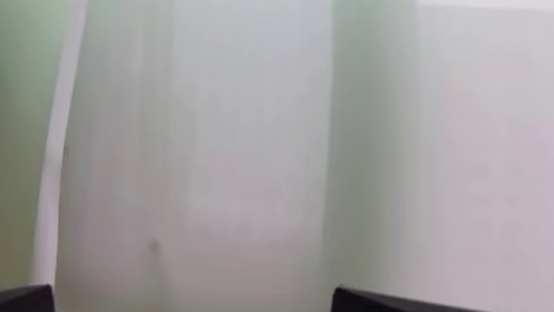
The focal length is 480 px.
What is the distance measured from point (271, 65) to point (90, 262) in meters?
0.43

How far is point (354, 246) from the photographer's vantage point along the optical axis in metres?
0.64

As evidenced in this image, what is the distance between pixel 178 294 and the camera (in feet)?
2.23

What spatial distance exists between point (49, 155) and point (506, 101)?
75.6cm

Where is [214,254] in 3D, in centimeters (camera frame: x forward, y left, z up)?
(67.9, 8.9, -14.4)

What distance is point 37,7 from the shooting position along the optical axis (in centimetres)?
86.2

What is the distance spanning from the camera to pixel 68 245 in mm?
751

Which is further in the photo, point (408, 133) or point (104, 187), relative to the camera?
point (104, 187)

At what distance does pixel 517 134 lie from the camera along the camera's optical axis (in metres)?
0.60

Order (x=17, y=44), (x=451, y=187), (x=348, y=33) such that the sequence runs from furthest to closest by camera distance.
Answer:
(x=17, y=44)
(x=348, y=33)
(x=451, y=187)

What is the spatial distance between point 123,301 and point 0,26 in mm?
659

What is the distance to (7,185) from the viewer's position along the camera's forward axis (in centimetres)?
79.9

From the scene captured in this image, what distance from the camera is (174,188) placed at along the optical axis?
2.348 feet

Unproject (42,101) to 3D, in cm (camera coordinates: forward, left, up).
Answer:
(81.0, 43.4, 10.7)

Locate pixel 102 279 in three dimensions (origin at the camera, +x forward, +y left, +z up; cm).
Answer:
(72.0, 28.0, -20.2)

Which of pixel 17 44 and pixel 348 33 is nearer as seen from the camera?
pixel 348 33

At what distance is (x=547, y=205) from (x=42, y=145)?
0.83 meters

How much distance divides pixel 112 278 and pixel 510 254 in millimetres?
600

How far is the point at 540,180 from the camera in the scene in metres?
0.58

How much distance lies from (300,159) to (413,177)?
16.1 cm

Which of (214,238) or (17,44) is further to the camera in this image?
(17,44)

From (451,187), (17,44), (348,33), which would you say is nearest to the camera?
(451,187)

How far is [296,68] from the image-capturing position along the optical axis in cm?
70.0
